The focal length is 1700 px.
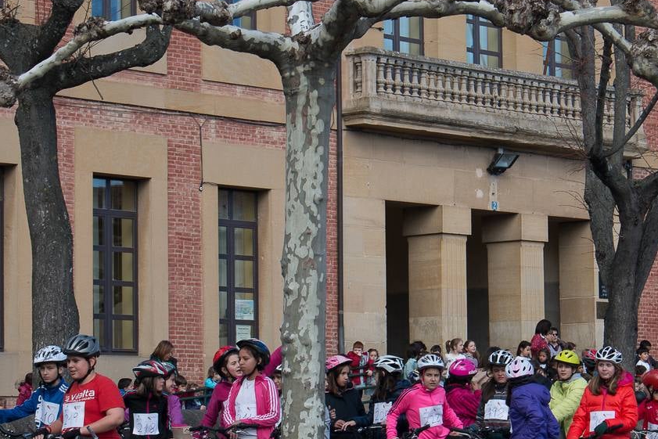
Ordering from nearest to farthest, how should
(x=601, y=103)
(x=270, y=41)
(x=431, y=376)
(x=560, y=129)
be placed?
(x=270, y=41), (x=431, y=376), (x=601, y=103), (x=560, y=129)

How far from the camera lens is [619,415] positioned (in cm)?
1512

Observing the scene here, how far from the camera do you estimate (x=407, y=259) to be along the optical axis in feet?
109

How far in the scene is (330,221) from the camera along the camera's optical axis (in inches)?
1088

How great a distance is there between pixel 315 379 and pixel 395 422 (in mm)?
3211

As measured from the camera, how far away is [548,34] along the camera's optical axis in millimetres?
10356

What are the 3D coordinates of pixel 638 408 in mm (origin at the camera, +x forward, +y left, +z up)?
(17484, -3207, -1952)

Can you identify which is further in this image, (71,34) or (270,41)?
(71,34)

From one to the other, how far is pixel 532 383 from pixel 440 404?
2.68ft

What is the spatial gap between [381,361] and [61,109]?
1051 cm

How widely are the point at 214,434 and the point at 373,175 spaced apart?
12977mm

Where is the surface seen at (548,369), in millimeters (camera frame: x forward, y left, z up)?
(22108, -2871, -1963)

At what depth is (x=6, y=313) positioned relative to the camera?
24085 mm

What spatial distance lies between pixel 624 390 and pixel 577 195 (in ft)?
52.0

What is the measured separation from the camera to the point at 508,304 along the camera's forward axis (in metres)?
30.4

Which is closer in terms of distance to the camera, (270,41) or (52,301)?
(270,41)

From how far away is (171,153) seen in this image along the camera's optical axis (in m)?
26.2

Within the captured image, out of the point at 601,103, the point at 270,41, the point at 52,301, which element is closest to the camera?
the point at 270,41

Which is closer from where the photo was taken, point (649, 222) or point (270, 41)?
point (270, 41)

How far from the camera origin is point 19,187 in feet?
80.0

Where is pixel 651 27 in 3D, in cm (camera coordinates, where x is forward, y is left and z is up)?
(1313, -250, 149)

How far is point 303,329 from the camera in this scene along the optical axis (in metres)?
11.4

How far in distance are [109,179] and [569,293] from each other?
10035 millimetres
